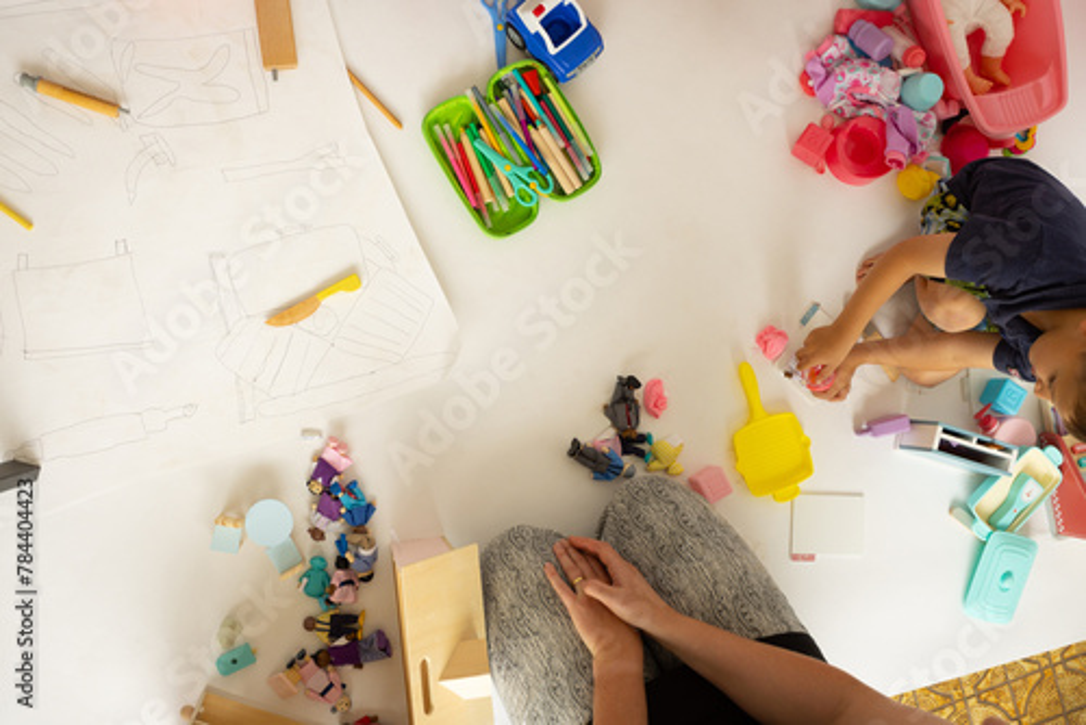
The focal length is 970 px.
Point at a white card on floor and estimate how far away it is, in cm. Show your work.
Location: (828, 524)
Opposite edges: (793, 535), (863, 515)
Apparent size = sqrt((863 - 793)^2 + (535 - 515)^2) = 73 px
True size: about 9.7 cm
Distance = focal length * true size / apparent size = 970 * 9.7 / 73 = 128.9 cm
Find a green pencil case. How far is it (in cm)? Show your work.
Location: (515, 155)
Opposite edges: (426, 113), (594, 183)
Apparent size = sqrt((594 - 426)^2 + (183 - 113)^2) = 182 px
True size: about 23.8 cm
Distance = focal length * true size / apparent size = 970 * 23.8 / 182 = 126.8 cm
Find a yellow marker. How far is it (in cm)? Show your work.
Location: (70, 96)
Opposite edges: (20, 79), (127, 111)
Apparent size = sqrt((127 - 20)^2 + (111 - 79)^2) = 112 px
True size: about 13.3 cm
Distance = focal length * true size / apparent size = 970 * 13.3 / 112 = 115.2 cm
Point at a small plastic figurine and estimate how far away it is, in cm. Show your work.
Location: (359, 652)
Opposite edges: (318, 658), (392, 645)
Apparent size = sqrt((392 - 318)^2 + (658 - 645)^2) = 75 px
True size: about 9.2 cm
Distance = focal length * true size / apparent size = 970 * 9.2 / 75 = 119.0 cm
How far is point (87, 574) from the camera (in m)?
1.151
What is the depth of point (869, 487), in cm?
132.2
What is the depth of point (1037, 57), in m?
1.346
